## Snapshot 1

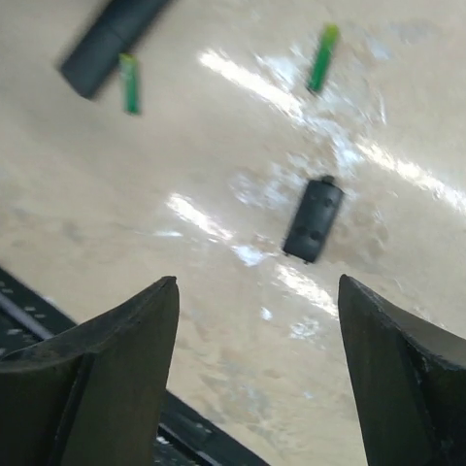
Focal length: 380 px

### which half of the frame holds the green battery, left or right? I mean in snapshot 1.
right

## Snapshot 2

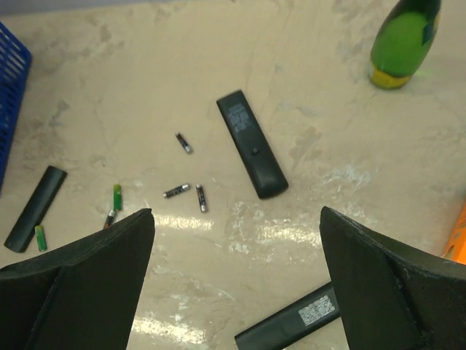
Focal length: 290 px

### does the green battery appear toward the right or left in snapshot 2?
left

